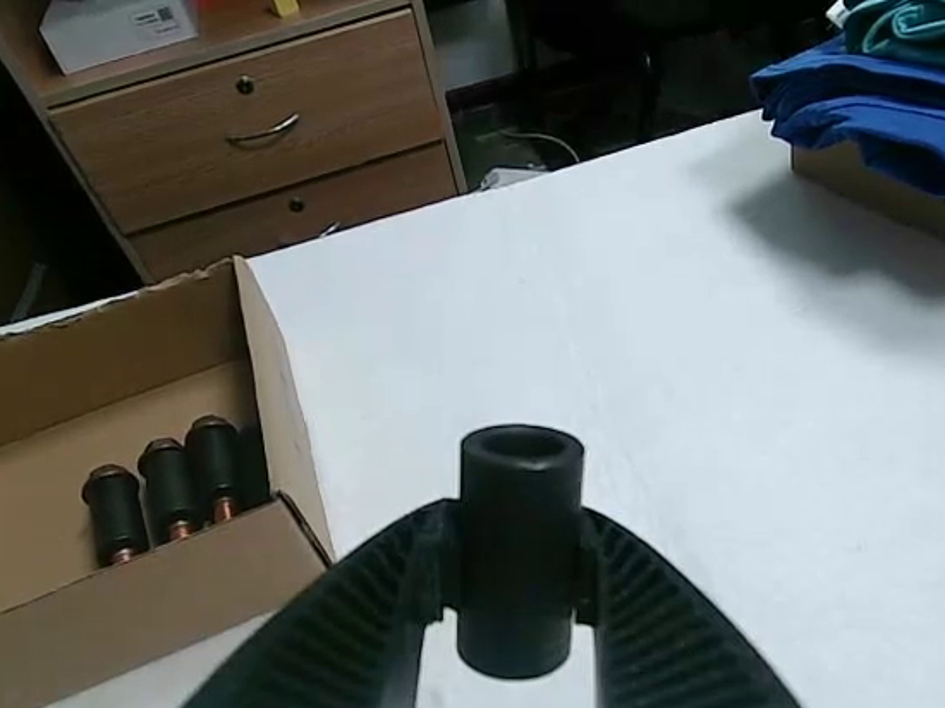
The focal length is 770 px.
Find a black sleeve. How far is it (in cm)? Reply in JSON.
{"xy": [521, 518], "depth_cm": 12.3}
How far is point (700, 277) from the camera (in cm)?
34.7
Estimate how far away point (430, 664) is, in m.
0.247
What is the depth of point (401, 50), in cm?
95.3
